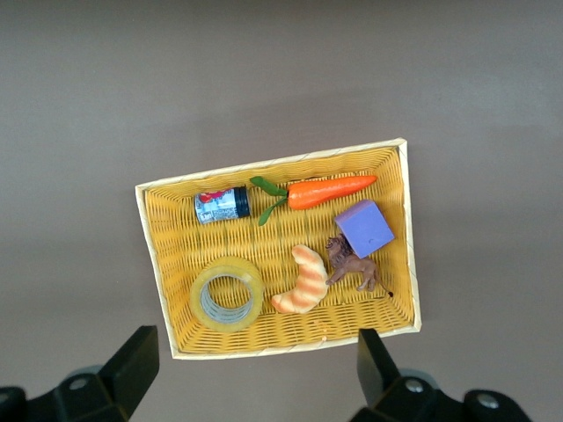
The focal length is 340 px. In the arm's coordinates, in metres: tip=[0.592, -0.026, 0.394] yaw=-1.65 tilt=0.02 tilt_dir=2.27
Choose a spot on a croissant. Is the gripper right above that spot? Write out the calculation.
Croissant: at (310, 290)
Going straight down, the gripper lands at: (278, 218)
Error right in the picture ~ 0.050 m
Error up in the picture ~ -0.109 m
Picture right, in the arm's axes = (cos(yaw), sin(yaw)) = (cos(-1.65), sin(-1.65)) = (-0.079, -0.997)
Picture up, in the arm's axes = (-sin(yaw), cos(yaw)) = (0.997, -0.079)
Move = error right * picture right + error up * picture up = 0.050 * (-0.079, -0.997) + (-0.109) * (0.997, -0.079) = (-0.113, -0.041) m
New position = tip + move = (0.592, -0.026) + (-0.113, -0.041) = (0.479, -0.067) m
Length of the move = sqrt((-0.113)**2 + (-0.041)**2) = 0.120 m
Lined up (within 0.02 m)? 0.120 >= 0.02, so no
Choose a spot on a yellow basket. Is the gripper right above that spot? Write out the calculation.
Yellow basket: at (185, 245)
Going straight down, the gripper lands at: (278, 218)
Error right in the picture ~ -0.153 m
Error up in the picture ~ -0.044 m
Picture right, in the arm's axes = (cos(yaw), sin(yaw)) = (cos(-1.65), sin(-1.65)) = (-0.079, -0.997)
Picture up, in the arm's axes = (-sin(yaw), cos(yaw)) = (0.997, -0.079)
Move = error right * picture right + error up * picture up = -0.153 * (-0.079, -0.997) + (-0.044) * (0.997, -0.079) = (-0.032, 0.156) m
New position = tip + move = (0.592, -0.026) + (-0.032, 0.156) = (0.560, 0.130) m
Length of the move = sqrt((-0.032)**2 + 0.156**2) = 0.159 m
Lined up (within 0.02 m)? 0.159 >= 0.02, so no
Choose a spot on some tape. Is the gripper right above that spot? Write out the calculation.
Tape: at (220, 318)
Going straight down, the gripper lands at: (278, 218)
Error right in the picture ~ -0.092 m
Error up in the picture ~ -0.154 m
Picture right, in the arm's axes = (cos(yaw), sin(yaw)) = (cos(-1.65), sin(-1.65)) = (-0.079, -0.997)
Picture up, in the arm's axes = (-sin(yaw), cos(yaw)) = (0.997, -0.079)
Move = error right * picture right + error up * picture up = -0.092 * (-0.079, -0.997) + (-0.154) * (0.997, -0.079) = (-0.146, 0.104) m
New position = tip + move = (0.592, -0.026) + (-0.146, 0.104) = (0.446, 0.078) m
Length of the move = sqrt((-0.146)**2 + 0.104**2) = 0.179 m
Lined up (within 0.02 m)? 0.179 >= 0.02, so no
